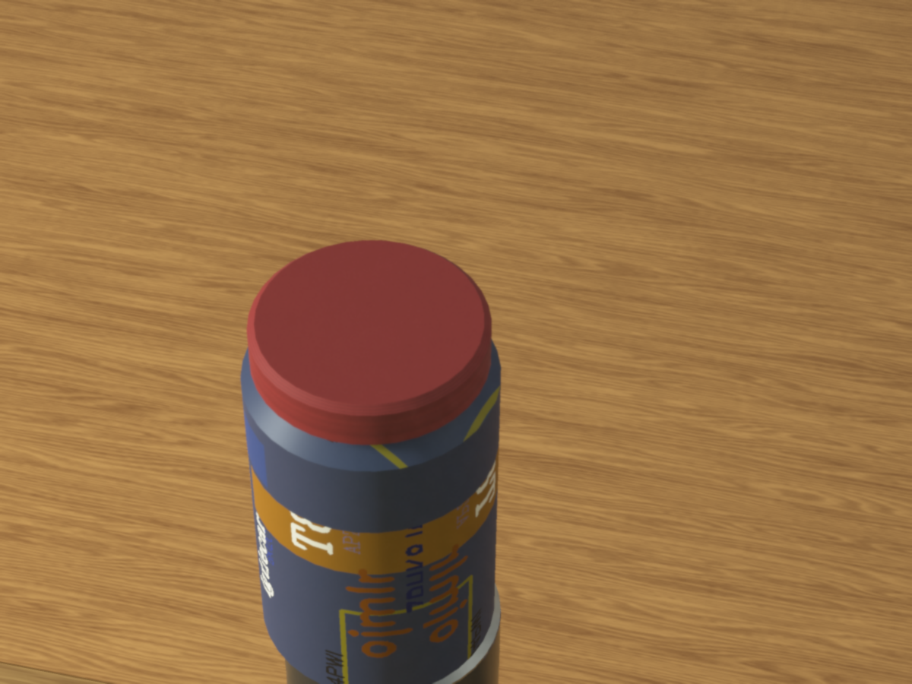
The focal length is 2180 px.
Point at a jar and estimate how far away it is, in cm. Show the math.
Pixel: (373, 462)
Edge pixels: (248, 462), (498, 462)
Apparent size = 498 − 248 = 250 px
Actual size ≈ 6.7 cm
Depth = focal length × actual size ÷ apparent size = 2180 × 6.7 ÷ 250 = 58.4 cm
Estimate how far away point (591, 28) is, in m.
2.226
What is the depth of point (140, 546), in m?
1.759
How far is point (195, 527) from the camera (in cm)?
177.2
